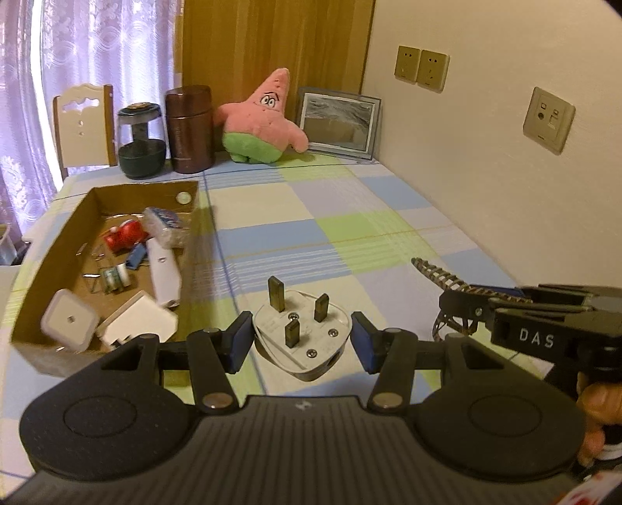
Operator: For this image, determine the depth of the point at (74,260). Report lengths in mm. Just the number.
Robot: 348
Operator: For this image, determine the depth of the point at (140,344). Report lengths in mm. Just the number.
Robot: 83
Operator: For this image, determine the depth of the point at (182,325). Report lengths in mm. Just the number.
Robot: 269
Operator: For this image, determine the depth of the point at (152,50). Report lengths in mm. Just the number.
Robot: 1044
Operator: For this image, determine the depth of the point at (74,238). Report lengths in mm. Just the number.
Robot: 354
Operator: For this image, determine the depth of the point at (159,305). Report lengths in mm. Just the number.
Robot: 324
